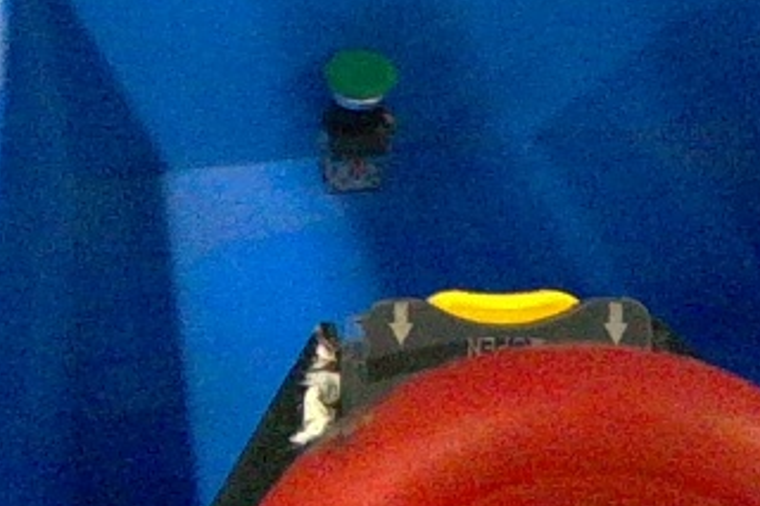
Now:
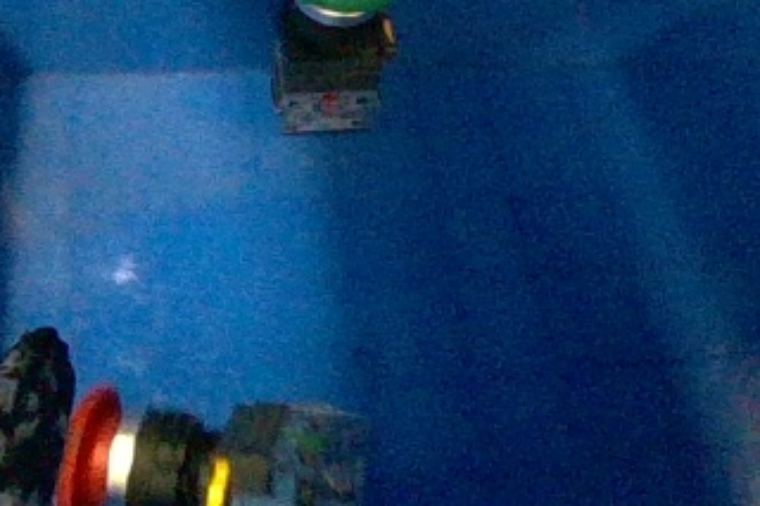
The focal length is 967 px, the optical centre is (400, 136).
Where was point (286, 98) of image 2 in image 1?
[330, 166]
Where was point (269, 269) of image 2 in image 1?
[333, 265]
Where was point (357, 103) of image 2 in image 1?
[374, 167]
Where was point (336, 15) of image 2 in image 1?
[359, 102]
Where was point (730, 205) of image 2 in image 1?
[615, 212]
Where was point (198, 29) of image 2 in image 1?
[271, 131]
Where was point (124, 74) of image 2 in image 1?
[224, 167]
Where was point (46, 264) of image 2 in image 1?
[196, 271]
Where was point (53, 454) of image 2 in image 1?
on the gripper
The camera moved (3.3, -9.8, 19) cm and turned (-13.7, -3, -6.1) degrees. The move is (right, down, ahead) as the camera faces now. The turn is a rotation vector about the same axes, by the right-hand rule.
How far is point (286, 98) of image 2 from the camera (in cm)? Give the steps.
Match in image 1: (330, 166)
Lens distortion: small
With the camera's turn undone = (330, 166) rotated by (13.7, 3, 6.1) degrees = (390, -73)
Parallax in y = -73 - 98 = -171 px
Pixels from centre = -73 - 136 = -209 px
Depth = (focal length * move down - pixels from centre * move ahead) / parallax = (967 * (-9.8) - (-209) * 19) / (-171) = (-9476.6 - (-3971)) / (-171) = -5505.6 / (-171) = 32.2 cm
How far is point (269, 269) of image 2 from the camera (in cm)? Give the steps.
Match in image 1: (333, 265)
Lens distortion: small
With the camera's turn undone = (333, 265) rotated by (13.7, 3, 6.1) degrees = (383, 28)
Parallax in y = 28 - 269 = -241 px
Pixels from centre = 28 - 136 = -108 px
Depth = (focal length * move down - pixels from centre * move ahead) / parallax = (967 * (-9.8) - (-108) * 19) / (-241) = (-9476.6 - (-2052)) / (-241) = -7424.6 / (-241) = 30.8 cm
